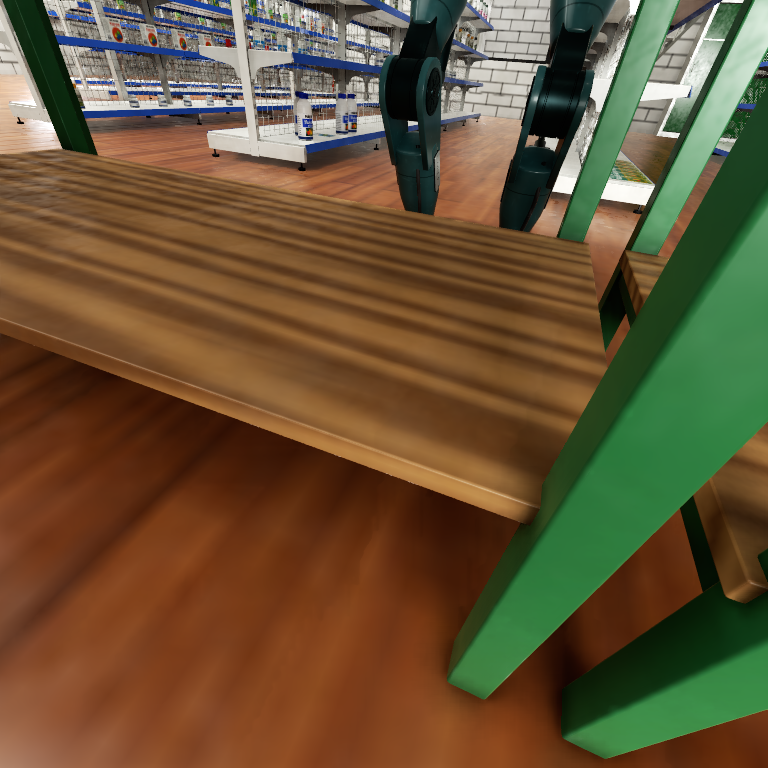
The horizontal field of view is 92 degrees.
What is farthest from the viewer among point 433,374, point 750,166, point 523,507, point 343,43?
point 343,43

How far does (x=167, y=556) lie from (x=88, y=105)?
416.2 cm

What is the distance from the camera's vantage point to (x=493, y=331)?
360 mm

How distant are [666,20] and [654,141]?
7.839 m

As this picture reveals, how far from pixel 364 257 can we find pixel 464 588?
428mm

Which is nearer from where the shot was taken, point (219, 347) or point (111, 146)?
point (219, 347)

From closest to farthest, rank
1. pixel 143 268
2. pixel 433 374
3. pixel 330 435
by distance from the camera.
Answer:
1. pixel 330 435
2. pixel 433 374
3. pixel 143 268

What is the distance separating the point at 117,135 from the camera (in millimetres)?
2793

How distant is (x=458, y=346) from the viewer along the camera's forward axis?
334 millimetres

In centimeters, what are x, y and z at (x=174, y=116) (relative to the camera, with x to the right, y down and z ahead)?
(-207.1, -264.4, 367.4)

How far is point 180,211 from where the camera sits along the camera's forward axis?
22.84 inches

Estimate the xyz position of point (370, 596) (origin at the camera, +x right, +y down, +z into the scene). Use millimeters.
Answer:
(-16, 244, 427)

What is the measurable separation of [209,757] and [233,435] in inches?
14.93

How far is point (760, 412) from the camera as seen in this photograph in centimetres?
11.9

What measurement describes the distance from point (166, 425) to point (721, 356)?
0.677 metres

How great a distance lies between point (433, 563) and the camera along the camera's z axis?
0.462m

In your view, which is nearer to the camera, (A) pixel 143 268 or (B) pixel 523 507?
(B) pixel 523 507

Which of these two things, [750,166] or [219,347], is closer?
[750,166]

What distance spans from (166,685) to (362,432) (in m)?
0.338

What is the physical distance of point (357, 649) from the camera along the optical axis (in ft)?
1.269

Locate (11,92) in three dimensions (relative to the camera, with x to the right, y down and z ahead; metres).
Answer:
(-4.838, -3.786, 4.827)

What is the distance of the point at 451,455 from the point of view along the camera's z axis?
23.5 cm

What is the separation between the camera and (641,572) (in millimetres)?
472
